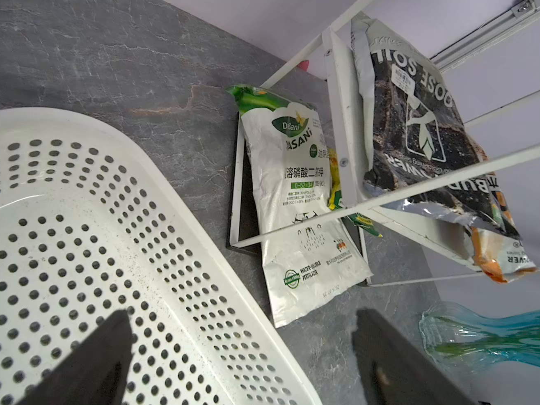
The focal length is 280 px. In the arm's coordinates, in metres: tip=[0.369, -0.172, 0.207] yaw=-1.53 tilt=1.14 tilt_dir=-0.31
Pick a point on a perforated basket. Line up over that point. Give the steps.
Perforated basket: at (19, 226)
Spot straight below the gripper: (99, 338)
Gap right in the picture ~ -0.077 m
Gap up in the picture ~ 0.069 m
Picture right, in the arm's axes = (cos(yaw), sin(yaw)) = (cos(-1.53), sin(-1.53)) = (0.041, -0.999)
Picture up, in the arm's axes = (-sin(yaw), cos(yaw)) = (0.999, 0.041)
Move = gap right * picture right + gap up * picture up = -0.077 * (0.041, -0.999) + 0.069 * (0.999, 0.041) = (0.066, 0.080) m
Goal = tip + move = (0.369, -0.172) + (0.066, 0.080) = (0.435, -0.092) m
Length of the move = sqrt(0.066**2 + 0.080**2) = 0.104 m
Lined up before moving (within 0.02 m)? 0.104 >= 0.02, so no
